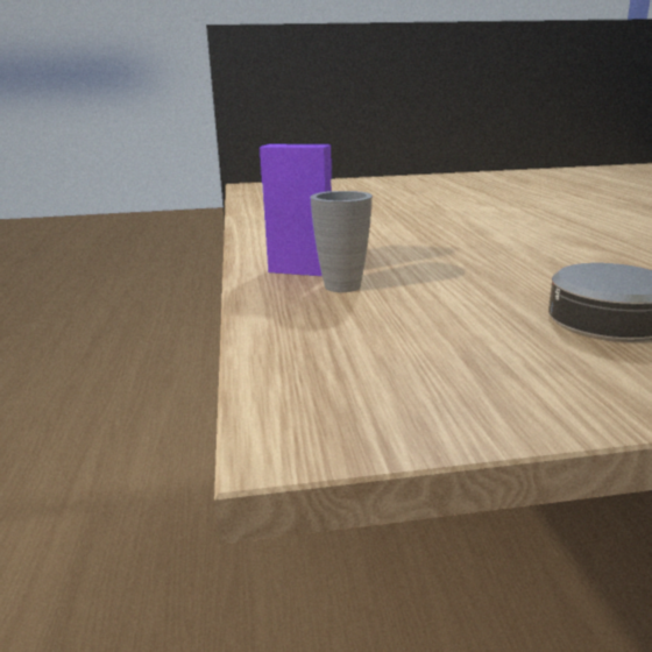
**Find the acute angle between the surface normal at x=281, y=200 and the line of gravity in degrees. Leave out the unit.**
90

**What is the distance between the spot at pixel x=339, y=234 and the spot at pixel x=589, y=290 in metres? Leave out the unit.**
0.199

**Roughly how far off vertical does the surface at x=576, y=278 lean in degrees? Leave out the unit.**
89

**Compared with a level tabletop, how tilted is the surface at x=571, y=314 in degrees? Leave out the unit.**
90

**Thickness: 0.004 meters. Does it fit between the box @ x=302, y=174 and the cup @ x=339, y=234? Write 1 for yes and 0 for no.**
1

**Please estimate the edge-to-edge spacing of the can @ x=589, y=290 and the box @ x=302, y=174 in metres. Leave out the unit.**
0.205

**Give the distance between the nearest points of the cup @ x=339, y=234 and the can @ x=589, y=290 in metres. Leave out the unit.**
0.155

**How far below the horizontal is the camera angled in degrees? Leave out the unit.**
22

